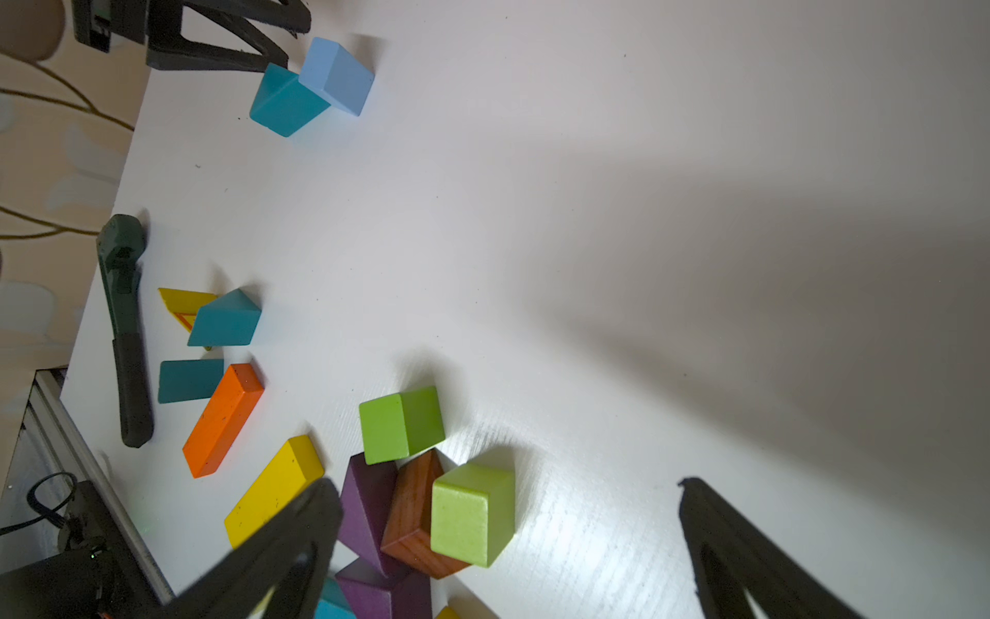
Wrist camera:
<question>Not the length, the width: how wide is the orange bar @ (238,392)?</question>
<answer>Around 0.031 m across.</answer>
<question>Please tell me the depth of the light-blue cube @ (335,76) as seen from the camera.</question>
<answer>About 0.220 m.</answer>
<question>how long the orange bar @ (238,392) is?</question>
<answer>It measures roughly 0.092 m.</answer>
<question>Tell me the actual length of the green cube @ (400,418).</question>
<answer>It's about 0.041 m long.</answer>
